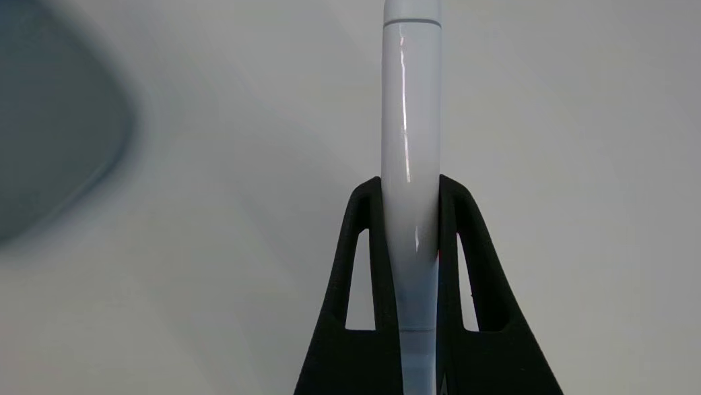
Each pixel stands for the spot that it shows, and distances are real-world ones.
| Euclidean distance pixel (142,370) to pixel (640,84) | 13 in |
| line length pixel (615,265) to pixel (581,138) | 3 in |
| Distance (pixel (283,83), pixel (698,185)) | 10 in |
